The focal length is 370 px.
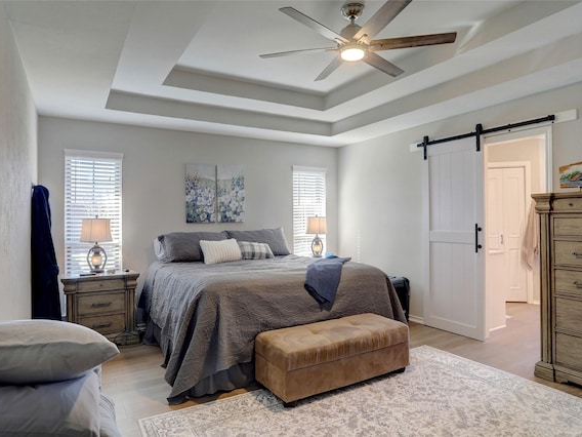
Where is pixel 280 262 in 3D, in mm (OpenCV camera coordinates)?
(-120, 483, 4116)

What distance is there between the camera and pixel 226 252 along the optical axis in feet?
13.8

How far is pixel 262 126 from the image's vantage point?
477cm

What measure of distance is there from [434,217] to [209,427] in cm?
342

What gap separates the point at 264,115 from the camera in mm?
4772

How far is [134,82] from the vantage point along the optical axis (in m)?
3.56

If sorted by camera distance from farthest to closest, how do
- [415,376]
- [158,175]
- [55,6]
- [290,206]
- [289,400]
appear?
1. [290,206]
2. [158,175]
3. [415,376]
4. [289,400]
5. [55,6]

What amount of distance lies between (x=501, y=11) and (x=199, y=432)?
350 centimetres

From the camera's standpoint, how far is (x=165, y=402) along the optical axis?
2.62m

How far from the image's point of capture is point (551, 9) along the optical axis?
2408 mm

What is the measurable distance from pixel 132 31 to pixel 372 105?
2.72m

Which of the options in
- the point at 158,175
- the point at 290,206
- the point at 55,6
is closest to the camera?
the point at 55,6

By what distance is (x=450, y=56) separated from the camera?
3090 millimetres

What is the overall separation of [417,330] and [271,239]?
82.4 inches

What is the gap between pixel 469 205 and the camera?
13.5 ft

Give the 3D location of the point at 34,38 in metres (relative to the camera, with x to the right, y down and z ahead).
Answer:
(-1.60, -1.12, 2.30)

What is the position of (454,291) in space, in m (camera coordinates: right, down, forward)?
(1.88, 0.84, 4.28)

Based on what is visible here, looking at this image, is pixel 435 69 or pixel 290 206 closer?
pixel 435 69

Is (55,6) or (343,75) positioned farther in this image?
(343,75)

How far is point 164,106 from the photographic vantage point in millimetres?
4153

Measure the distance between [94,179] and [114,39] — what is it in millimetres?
2311

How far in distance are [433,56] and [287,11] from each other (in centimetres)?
167

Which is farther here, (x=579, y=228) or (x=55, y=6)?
(x=579, y=228)
